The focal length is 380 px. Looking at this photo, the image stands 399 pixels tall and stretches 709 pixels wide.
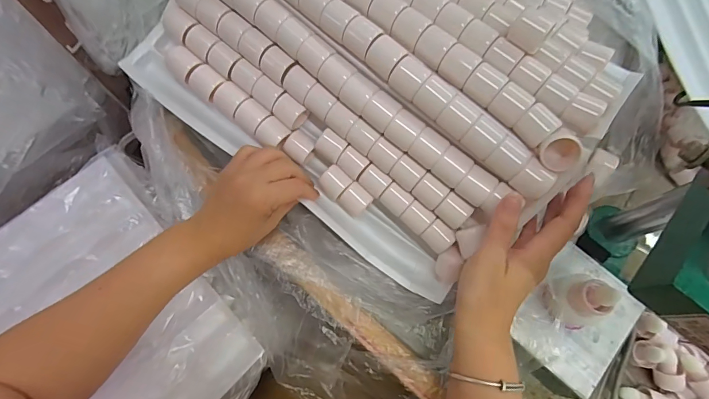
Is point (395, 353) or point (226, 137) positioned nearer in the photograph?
point (395, 353)

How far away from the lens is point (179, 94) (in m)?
0.416

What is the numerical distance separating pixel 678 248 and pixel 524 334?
19.2 cm

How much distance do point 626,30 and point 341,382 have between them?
430mm

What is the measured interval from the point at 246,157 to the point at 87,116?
0.307m

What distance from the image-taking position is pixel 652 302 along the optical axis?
20.7 cm

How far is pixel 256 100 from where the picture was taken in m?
0.391

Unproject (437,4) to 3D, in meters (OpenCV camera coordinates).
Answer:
(0.075, -0.175, 0.344)

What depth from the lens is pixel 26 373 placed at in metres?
0.282

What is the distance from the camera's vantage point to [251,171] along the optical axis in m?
0.359

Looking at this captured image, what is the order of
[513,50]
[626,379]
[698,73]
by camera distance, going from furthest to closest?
[626,379], [698,73], [513,50]

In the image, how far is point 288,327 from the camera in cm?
41.4

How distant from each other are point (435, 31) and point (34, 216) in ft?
1.569

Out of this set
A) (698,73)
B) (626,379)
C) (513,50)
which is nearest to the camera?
(513,50)

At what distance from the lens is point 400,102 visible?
1.127ft

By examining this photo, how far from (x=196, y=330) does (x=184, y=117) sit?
0.752 ft

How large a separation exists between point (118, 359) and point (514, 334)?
0.366 m

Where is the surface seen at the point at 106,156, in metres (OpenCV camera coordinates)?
(-0.303, -0.053, 0.467)

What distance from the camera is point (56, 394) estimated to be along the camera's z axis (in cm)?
29.5

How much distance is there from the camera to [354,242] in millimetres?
413

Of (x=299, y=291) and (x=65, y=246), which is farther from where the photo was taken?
(x=65, y=246)

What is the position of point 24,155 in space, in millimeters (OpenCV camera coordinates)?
(-444, -59, 515)

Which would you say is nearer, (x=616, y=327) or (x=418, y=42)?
(x=418, y=42)
